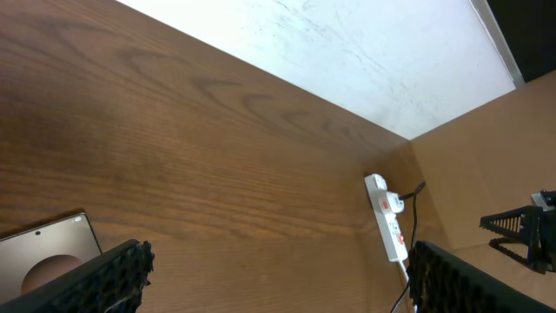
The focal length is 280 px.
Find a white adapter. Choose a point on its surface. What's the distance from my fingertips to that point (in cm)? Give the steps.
Where the fingertips would meet: pixel (277, 256), depth ≈ 9.5 cm
White adapter: pixel (387, 203), depth ≈ 64.3 cm
Ahead = object depth - fingertip depth = 64.3 - 9.5 = 54.8 cm
Right of the fingertips ≈ 24.4 cm
Down from the fingertips ≈ 7.4 cm
Total distance = √(ahead² + right² + down²) = √(54.8² + 24.4² + 7.4²) = 60.4 cm
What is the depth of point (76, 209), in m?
0.277
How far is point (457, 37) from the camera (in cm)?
63.2
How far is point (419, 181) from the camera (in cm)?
99.8
